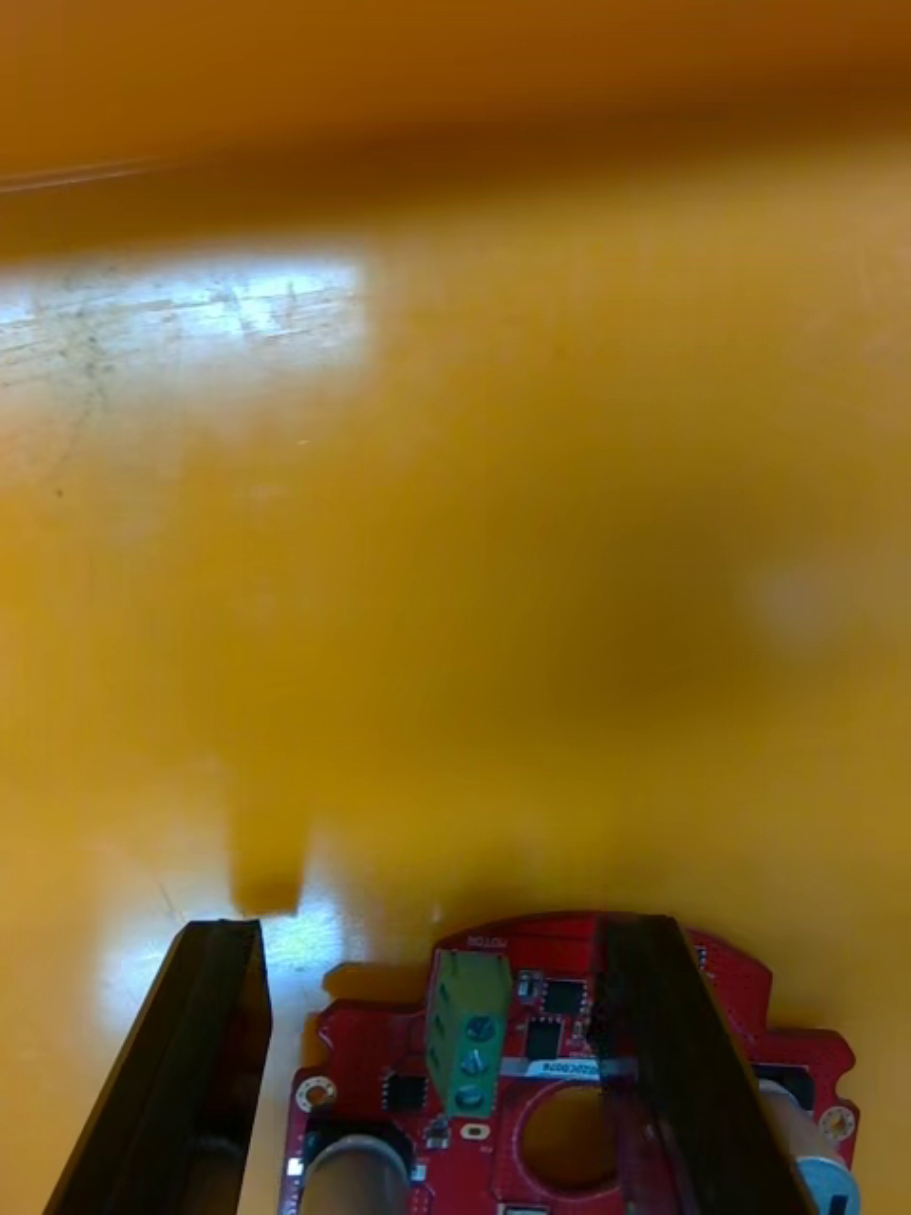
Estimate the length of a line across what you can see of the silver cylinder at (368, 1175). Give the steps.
Real size ≈ 1.5 cm
Edges: (306, 1175), (407, 1175)
Size in pixels = 407 - 306 = 101 px
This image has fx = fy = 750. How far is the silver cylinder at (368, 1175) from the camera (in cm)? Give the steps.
Depth = focal length * real size / size in pixels = 750 * 1.5 / 101 = 11.1 cm
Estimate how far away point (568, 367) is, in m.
0.096
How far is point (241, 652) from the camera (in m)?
0.104
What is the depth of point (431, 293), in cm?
9.3
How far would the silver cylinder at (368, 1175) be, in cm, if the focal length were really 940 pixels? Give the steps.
Depth = focal length * real size / size in pixels = 940 * 1.5 / 101 = 14.0 cm
